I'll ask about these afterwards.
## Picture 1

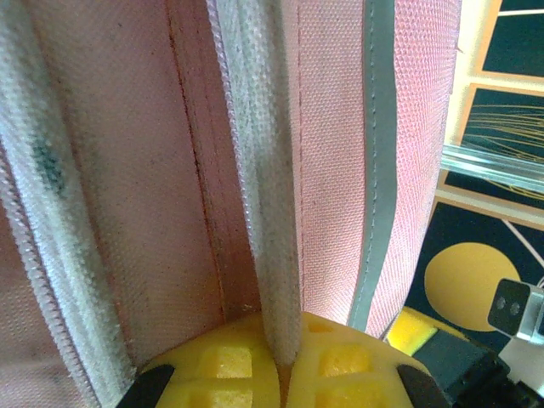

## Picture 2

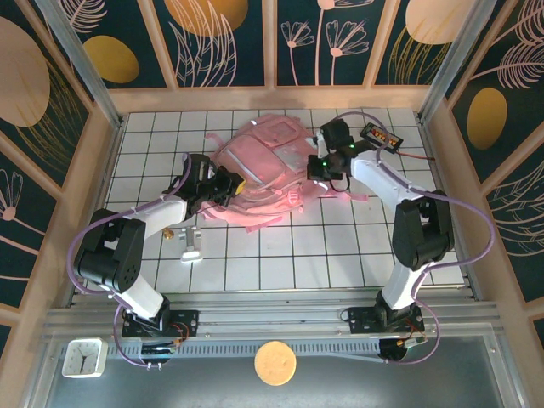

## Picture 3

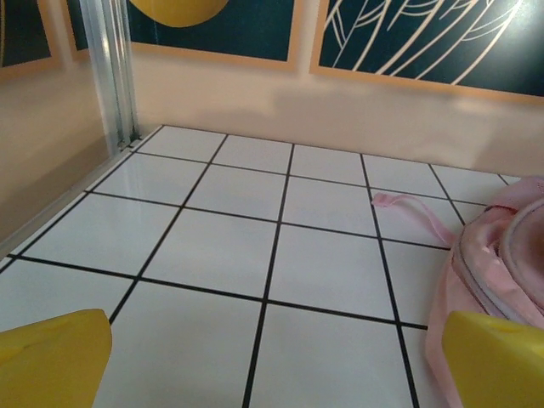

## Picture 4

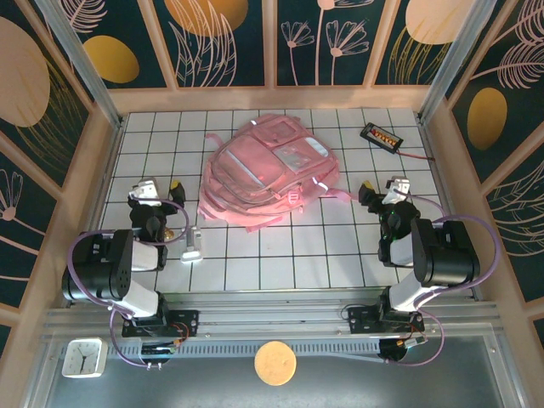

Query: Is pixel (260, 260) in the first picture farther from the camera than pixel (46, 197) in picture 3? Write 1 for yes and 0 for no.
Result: 0
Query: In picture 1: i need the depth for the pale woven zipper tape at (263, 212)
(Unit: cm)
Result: 5.9
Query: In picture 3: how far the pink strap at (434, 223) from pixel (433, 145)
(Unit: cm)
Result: 16.5
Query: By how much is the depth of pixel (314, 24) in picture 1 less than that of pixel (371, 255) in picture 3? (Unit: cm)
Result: 24.2
